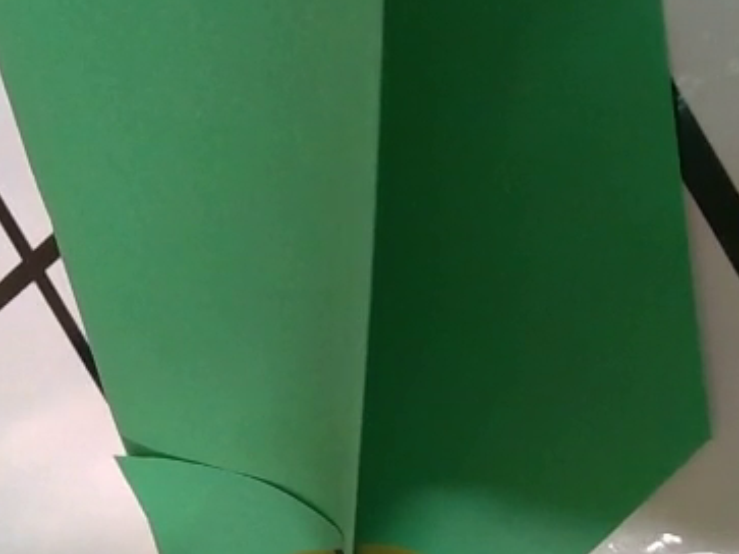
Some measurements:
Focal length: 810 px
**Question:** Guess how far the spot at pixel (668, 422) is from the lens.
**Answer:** 0.092 meters.

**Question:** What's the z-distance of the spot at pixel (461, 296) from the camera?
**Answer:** 0.097 meters.

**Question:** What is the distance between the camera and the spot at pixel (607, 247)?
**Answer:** 0.088 meters.

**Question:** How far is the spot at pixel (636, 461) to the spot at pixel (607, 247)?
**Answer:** 0.026 meters.

